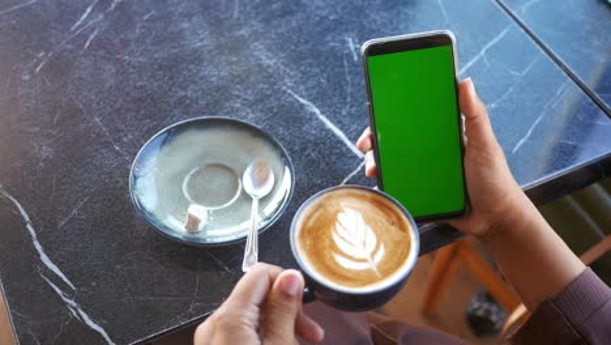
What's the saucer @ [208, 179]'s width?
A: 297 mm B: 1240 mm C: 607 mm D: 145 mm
D
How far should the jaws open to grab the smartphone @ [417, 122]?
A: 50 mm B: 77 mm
B
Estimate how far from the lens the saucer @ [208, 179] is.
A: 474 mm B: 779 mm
B
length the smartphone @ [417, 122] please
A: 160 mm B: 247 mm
A
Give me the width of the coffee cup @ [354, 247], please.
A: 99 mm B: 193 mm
A
